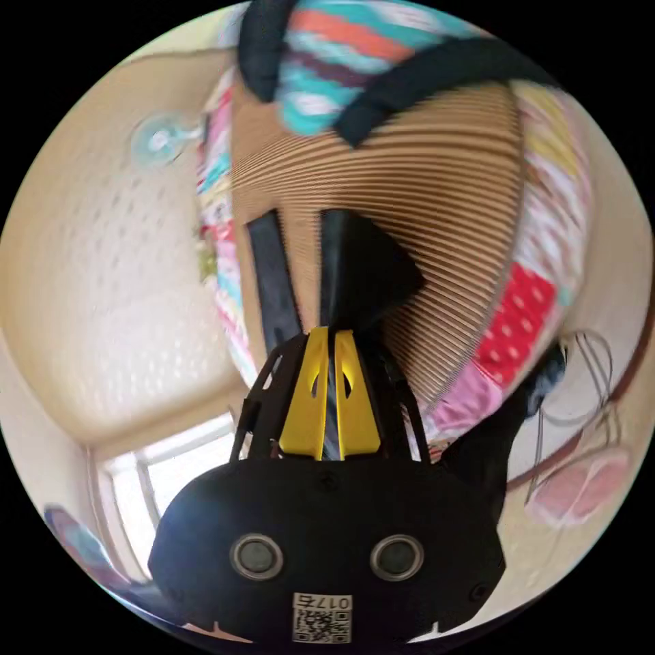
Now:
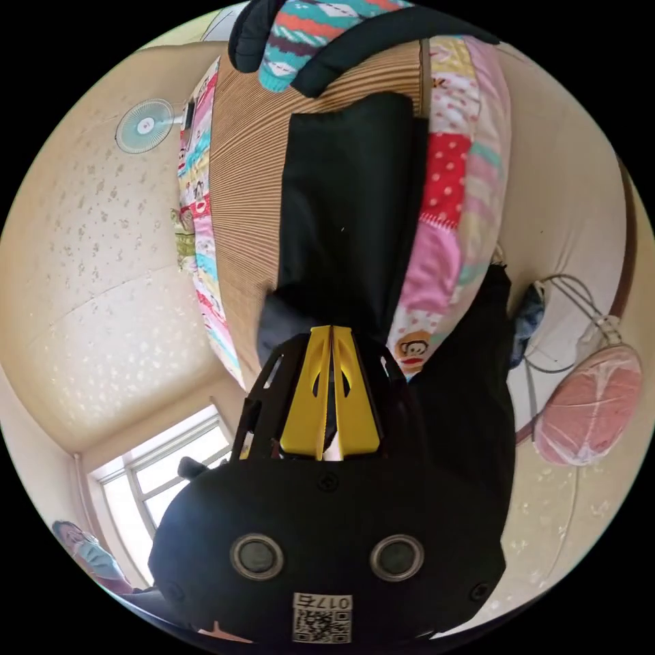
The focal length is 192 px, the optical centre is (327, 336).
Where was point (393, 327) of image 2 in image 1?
hidden
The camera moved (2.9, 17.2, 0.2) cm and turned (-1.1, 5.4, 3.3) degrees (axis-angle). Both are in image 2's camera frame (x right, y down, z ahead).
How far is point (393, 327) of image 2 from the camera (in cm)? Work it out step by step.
Match in image 1: hidden, so can't triangulate
Estimated depth ≈ 28.9 cm
